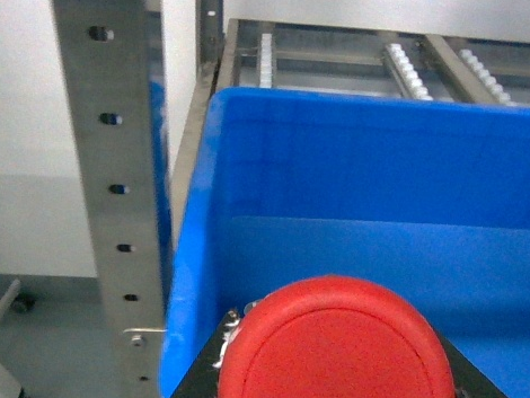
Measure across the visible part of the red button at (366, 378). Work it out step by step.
Physical size ≈ 3.5 cm
Endpoints: (219, 378), (452, 378)
Apparent size = 452 - 219 = 233 px
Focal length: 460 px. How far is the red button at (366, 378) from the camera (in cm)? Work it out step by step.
Depth = focal length × physical size / apparent size = 460 × 3.5 / 233 = 6.9 cm
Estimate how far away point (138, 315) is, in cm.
37.5
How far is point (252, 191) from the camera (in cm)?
49.6
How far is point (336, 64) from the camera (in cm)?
100.5
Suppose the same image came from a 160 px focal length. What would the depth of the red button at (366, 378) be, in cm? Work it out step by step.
Depth = focal length × physical size / apparent size = 160 × 3.5 / 233 = 2.4 cm
